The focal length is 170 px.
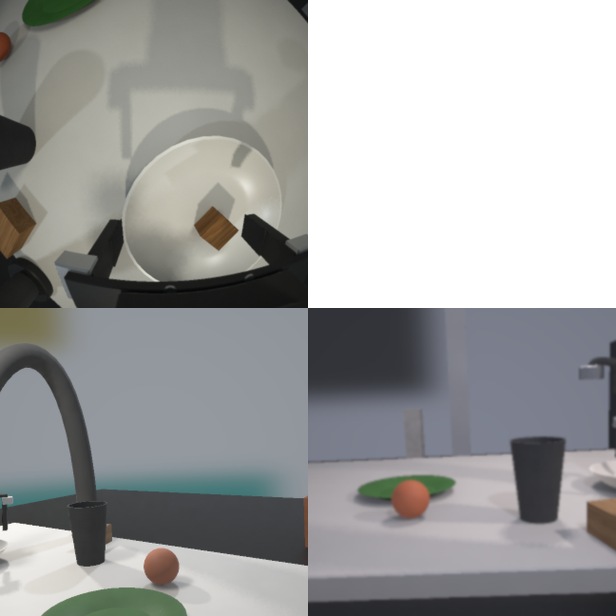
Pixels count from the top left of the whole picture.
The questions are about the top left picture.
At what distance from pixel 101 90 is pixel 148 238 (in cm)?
18.1

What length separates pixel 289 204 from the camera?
19.0 centimetres

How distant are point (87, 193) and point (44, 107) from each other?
128 mm

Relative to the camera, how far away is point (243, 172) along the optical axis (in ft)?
0.58

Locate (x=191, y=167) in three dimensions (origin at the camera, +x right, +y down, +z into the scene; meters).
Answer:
(0.040, 0.014, 0.180)

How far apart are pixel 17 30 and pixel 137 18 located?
0.24 metres

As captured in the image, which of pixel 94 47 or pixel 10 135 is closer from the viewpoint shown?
pixel 10 135

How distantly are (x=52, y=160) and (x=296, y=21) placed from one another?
51.3 cm

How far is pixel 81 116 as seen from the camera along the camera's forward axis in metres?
0.19

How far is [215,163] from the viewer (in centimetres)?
18.0

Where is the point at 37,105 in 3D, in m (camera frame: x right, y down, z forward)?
(-0.159, -0.066, 0.191)

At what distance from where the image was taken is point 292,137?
190 millimetres

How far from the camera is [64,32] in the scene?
191 mm

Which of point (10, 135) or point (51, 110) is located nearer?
point (10, 135)

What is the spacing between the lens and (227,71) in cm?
19.0

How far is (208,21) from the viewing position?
7.49 inches

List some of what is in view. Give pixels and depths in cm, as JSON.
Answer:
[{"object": "cube", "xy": [215, 228], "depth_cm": 15.5}, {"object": "block", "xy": [9, 226], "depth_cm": 15.1}, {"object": "bowl", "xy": [188, 198], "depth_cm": 18.7}, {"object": "ball", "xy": [0, 51], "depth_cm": 15.9}]
